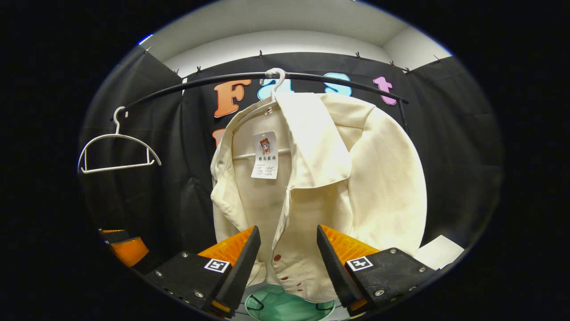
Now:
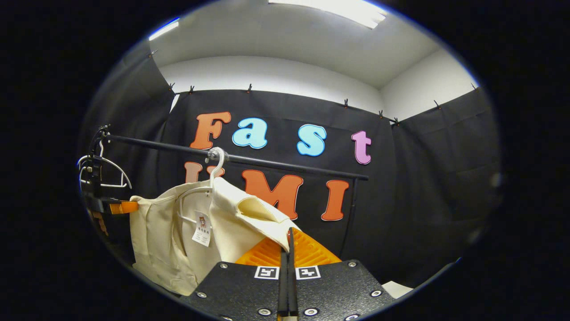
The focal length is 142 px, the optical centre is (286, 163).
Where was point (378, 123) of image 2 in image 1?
[393, 71]
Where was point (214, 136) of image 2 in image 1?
[238, 99]
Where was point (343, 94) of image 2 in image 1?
[351, 51]
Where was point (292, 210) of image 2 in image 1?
hidden
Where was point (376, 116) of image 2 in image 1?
[388, 65]
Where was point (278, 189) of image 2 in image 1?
hidden
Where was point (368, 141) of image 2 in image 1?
[390, 85]
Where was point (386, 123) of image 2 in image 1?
[400, 71]
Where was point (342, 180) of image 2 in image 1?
hidden
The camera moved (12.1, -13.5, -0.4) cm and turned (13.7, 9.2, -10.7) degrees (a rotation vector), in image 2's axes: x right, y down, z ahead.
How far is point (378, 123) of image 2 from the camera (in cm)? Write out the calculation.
In image 1: (393, 71)
Lens distortion: too large to triangulate
Estimated depth ≈ 104.6 cm
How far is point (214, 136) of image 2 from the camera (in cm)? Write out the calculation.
In image 1: (238, 99)
Lens distortion: too large to triangulate
Estimated depth ≈ 88.2 cm
